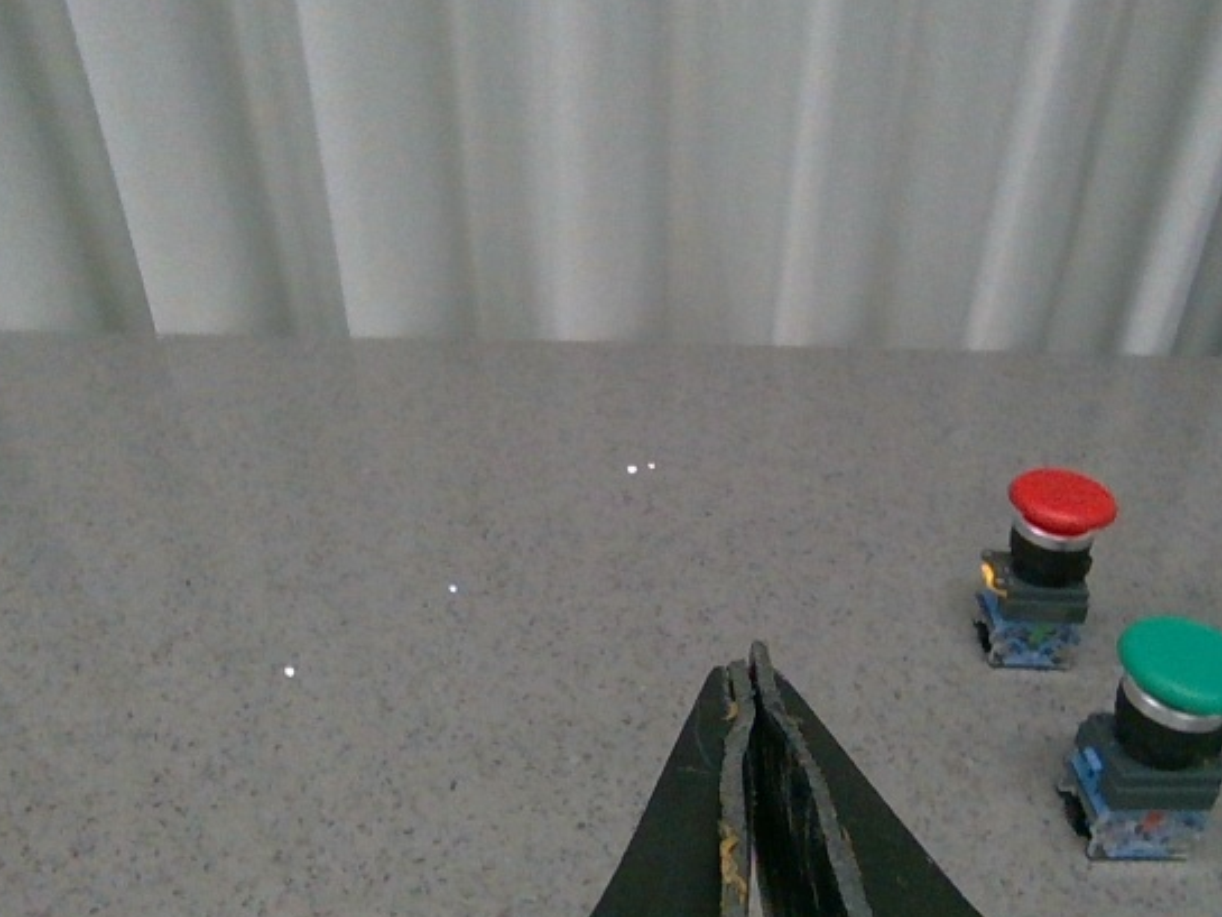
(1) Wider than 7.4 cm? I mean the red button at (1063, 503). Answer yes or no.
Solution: No.
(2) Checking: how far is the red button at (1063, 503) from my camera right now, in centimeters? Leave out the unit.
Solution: 32.4
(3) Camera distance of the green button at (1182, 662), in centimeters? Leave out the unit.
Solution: 24.8
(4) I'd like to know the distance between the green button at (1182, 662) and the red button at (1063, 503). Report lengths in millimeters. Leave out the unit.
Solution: 88
